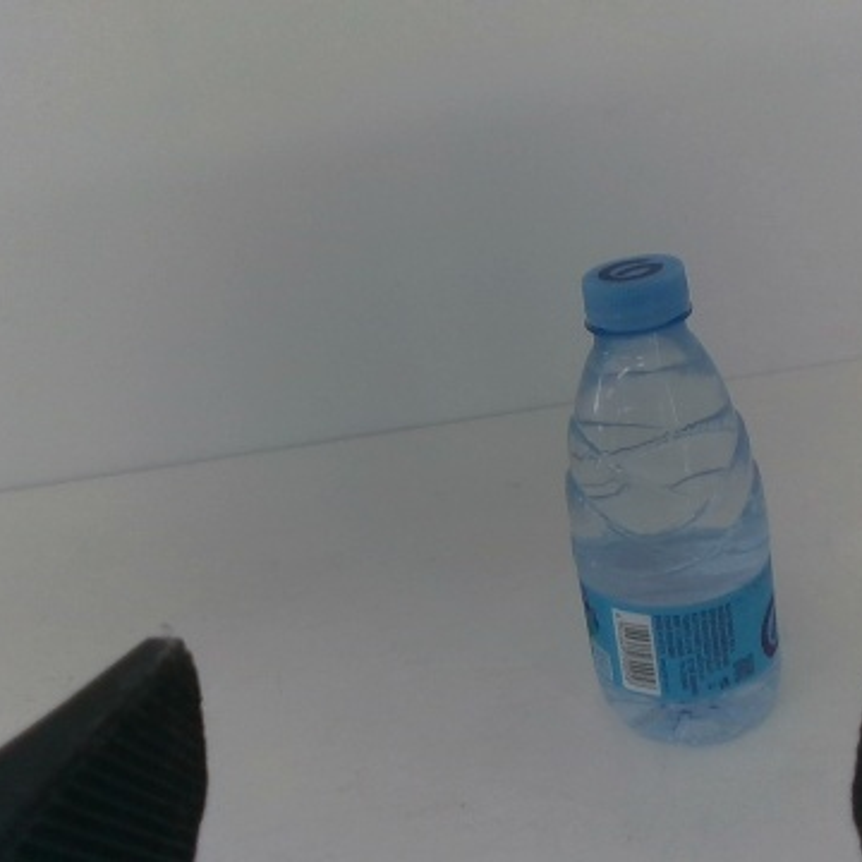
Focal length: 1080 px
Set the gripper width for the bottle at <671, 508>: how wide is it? About 6.1 cm.
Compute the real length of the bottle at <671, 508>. About 16.4 cm.
